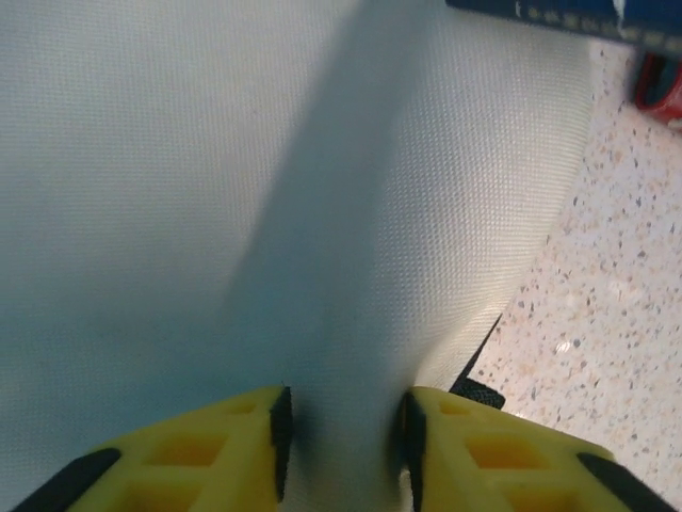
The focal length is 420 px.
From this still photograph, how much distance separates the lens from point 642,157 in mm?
177

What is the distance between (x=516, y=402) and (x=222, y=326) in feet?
0.397

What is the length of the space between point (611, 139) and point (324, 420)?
0.534 feet

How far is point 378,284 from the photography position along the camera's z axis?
10.0cm

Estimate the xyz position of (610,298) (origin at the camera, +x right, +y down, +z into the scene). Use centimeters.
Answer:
(11.5, 1.8, 17.6)

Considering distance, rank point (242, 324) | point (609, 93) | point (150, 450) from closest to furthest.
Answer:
point (150, 450) < point (242, 324) < point (609, 93)

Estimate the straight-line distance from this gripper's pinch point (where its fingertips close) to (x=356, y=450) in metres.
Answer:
0.012

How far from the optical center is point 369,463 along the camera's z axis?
96 mm

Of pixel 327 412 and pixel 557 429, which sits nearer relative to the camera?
pixel 327 412

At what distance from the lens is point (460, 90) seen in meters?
0.103

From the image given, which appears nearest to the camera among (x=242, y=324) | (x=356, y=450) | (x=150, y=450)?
(x=150, y=450)

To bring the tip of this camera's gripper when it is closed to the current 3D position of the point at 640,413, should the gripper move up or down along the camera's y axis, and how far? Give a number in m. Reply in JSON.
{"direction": "down", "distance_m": 0.037}

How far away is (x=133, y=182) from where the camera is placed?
0.102 meters

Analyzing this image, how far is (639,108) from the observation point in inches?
6.71

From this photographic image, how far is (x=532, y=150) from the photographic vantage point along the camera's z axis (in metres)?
0.101

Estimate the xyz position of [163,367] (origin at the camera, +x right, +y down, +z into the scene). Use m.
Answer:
(-0.050, 0.031, 0.115)

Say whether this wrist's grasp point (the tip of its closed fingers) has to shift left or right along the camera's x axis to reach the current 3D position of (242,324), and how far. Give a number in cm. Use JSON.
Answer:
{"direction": "left", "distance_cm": 2.9}

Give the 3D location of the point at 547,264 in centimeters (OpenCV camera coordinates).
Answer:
(8.3, 0.3, 16.6)

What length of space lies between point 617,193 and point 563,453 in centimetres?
15.0

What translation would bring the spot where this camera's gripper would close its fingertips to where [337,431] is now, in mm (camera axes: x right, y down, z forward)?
(-2, 8, 6)

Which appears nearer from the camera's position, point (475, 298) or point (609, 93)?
point (475, 298)

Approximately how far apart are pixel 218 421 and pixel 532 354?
136 mm

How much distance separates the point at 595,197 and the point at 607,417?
96mm

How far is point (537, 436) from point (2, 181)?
125mm

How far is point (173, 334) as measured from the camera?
0.379 ft

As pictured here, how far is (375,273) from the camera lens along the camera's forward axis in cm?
10.0
